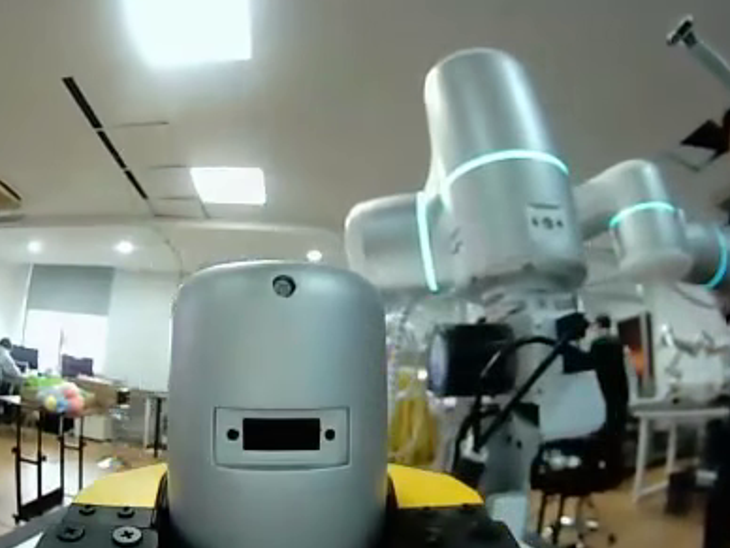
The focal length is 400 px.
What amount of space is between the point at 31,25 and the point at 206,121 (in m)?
1.374

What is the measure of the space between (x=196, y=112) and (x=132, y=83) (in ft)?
1.586

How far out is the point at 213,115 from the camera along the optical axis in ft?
7.767

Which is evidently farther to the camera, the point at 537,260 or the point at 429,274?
the point at 429,274

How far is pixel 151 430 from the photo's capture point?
403.5cm

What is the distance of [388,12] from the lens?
1689 mm

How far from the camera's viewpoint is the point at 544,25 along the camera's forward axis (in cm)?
166.9

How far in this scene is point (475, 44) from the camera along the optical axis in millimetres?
1877

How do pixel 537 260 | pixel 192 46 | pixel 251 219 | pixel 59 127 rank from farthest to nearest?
pixel 251 219 → pixel 59 127 → pixel 192 46 → pixel 537 260

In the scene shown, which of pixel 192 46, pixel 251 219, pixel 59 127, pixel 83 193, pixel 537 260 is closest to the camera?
pixel 537 260

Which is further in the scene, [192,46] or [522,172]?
[192,46]

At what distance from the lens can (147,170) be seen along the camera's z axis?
2.885 meters

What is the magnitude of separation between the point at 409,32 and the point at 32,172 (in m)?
3.224

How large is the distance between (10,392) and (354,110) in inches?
187.24

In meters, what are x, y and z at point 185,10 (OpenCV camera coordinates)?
(-0.756, -1.260, 1.426)

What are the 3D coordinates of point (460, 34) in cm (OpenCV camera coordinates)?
(56.6, -126.2, 181.9)

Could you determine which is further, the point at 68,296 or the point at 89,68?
the point at 68,296

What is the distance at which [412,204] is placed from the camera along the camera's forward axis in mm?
398

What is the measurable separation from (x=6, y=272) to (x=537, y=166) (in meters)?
6.202

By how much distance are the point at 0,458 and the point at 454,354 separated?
3.937 metres

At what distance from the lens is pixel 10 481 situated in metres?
1.710

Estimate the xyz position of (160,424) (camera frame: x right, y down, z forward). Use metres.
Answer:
(-2.370, 1.801, 4.037)

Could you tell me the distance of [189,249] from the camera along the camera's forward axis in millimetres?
4388
